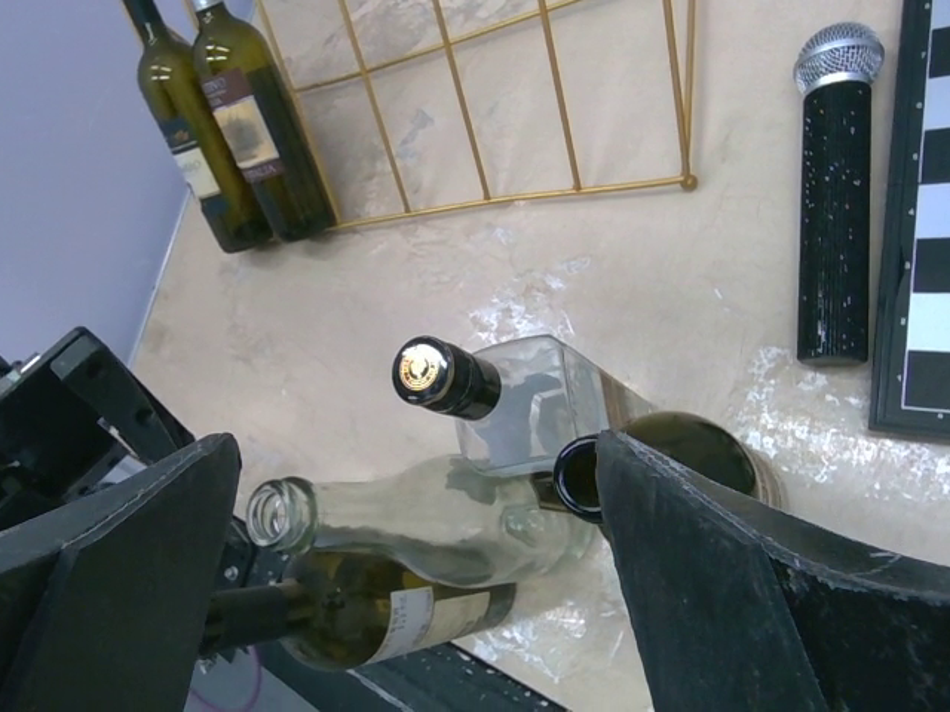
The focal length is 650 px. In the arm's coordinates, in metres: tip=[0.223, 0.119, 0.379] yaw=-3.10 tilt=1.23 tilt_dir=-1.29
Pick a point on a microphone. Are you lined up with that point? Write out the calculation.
Microphone: pixel (837, 208)
Where the gripper would land if lowered vertically: (710, 555)
Offset right in the image ≈ 0.116 m
Offset up in the image ≈ 0.207 m
Image right, in the arm's axes = (cos(yaw), sin(yaw)) = (cos(-3.10), sin(-3.10)) = (-0.999, -0.042)
Image up, in the arm's axes = (-sin(yaw), cos(yaw)) = (0.042, -0.999)
Move = offset right × image right + offset up × image up = 0.116 × (-0.999, -0.042) + 0.207 × (0.042, -0.999) = (-0.107, -0.212) m
New position = tip + move = (0.223, 0.119) + (-0.107, -0.212) = (0.116, -0.093) m
Distance to move = √((-0.107)² + (-0.212)²) = 0.237 m
Lined up (within 0.02 m)? 0.237 ≥ 0.02, so no
